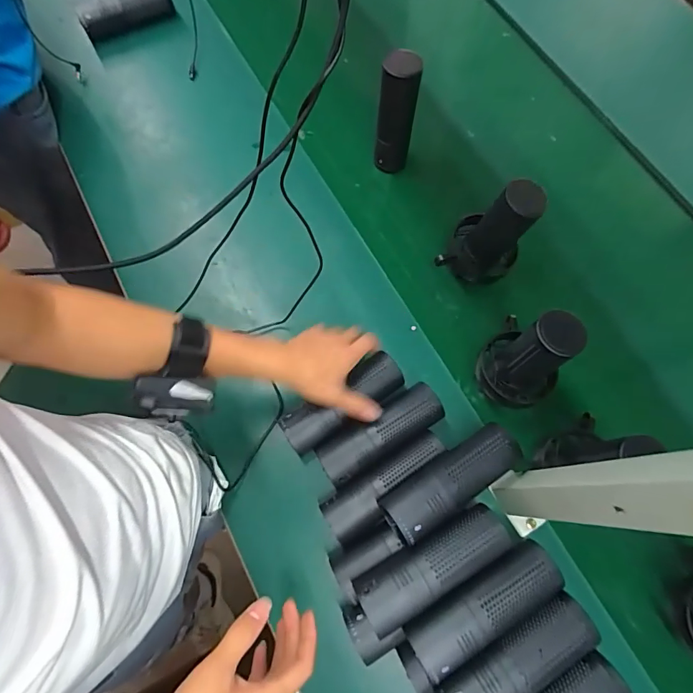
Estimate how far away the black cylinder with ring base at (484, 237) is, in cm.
55.0
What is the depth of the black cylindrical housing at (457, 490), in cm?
47.1
